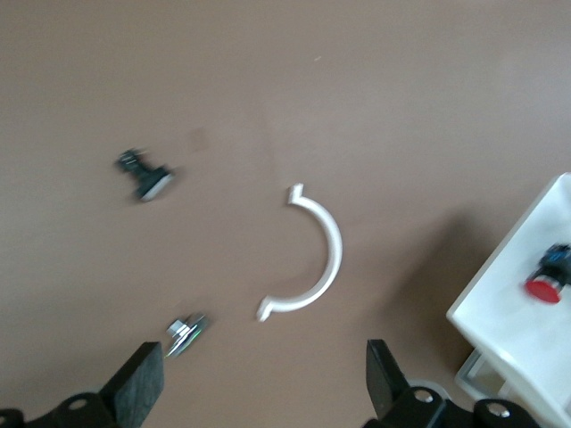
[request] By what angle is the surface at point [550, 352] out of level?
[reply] 17 degrees.
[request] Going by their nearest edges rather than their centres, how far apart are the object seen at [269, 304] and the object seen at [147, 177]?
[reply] 16.0 cm.
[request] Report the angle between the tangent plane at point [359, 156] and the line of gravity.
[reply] 90 degrees.
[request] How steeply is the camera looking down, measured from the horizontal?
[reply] 75 degrees.
